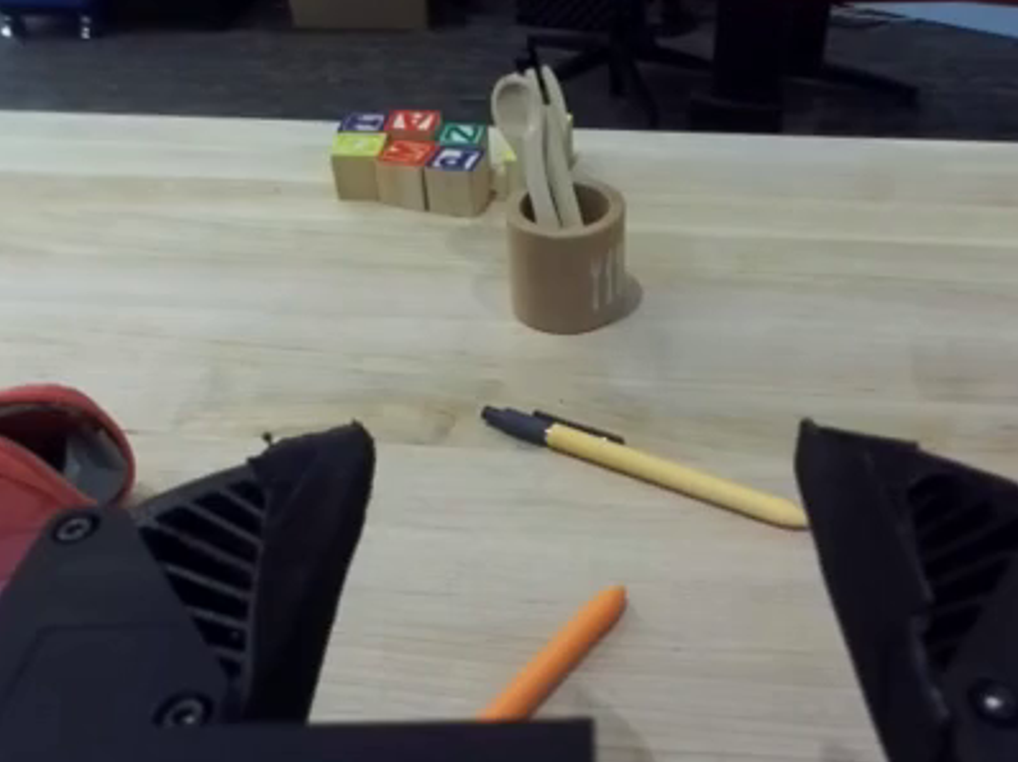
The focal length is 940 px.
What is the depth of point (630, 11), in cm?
281.6
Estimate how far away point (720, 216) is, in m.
0.55
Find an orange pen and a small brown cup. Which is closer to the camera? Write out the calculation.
Orange pen: pixel (599, 614), depth ≈ 33.0 cm
Small brown cup: pixel (576, 295), depth ≈ 45.1 cm
Comparison: 33.0 < 45.1
Closer to the camera: orange pen
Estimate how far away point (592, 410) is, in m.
0.42
